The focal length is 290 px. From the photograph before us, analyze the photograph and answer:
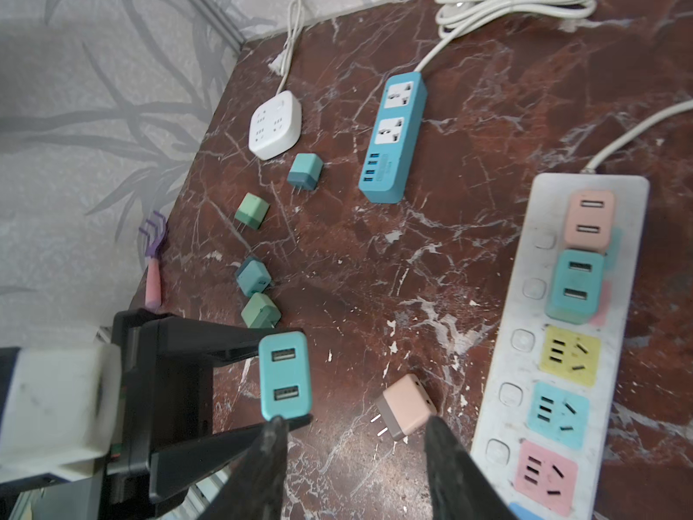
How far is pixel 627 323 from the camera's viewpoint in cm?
23.1

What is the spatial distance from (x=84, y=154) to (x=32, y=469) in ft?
2.341

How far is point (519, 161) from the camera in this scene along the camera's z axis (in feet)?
1.015

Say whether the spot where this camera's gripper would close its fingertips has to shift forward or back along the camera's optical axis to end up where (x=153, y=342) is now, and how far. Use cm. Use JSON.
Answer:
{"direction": "forward", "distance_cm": 7.0}

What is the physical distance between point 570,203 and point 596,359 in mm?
109

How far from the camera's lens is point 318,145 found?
479 mm

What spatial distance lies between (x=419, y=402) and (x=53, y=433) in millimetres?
248

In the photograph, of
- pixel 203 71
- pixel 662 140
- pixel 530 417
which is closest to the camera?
pixel 530 417

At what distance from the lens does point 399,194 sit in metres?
0.363

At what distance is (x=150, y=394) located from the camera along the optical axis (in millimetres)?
153

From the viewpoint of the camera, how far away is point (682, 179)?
0.238 m

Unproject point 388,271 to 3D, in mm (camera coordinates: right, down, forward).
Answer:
(50, 14, 351)

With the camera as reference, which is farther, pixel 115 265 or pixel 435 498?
pixel 115 265

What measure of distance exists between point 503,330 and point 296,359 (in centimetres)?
18.4

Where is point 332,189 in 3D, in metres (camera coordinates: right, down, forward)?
(-0.020, -0.097, 0.436)

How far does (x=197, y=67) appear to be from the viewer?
721mm

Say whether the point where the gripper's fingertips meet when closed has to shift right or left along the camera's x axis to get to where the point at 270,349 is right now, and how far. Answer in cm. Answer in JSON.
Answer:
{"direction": "left", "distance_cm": 4.1}

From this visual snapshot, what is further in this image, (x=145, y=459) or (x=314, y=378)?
(x=314, y=378)

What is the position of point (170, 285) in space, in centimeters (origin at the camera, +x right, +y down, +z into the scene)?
(-34.7, 4.7, 58.5)

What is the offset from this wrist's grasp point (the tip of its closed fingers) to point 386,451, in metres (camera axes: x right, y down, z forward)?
(0.040, 0.131, 0.201)

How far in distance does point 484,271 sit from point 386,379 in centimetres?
14.8

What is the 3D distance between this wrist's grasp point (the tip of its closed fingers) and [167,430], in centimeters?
12.0

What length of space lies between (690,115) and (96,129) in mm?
891

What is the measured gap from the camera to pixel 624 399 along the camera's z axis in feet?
0.719

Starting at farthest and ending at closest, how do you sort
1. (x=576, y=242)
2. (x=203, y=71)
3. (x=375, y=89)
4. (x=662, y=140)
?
(x=203, y=71) > (x=375, y=89) > (x=662, y=140) > (x=576, y=242)

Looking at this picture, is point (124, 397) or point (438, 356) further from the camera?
point (438, 356)

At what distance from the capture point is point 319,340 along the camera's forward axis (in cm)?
37.2
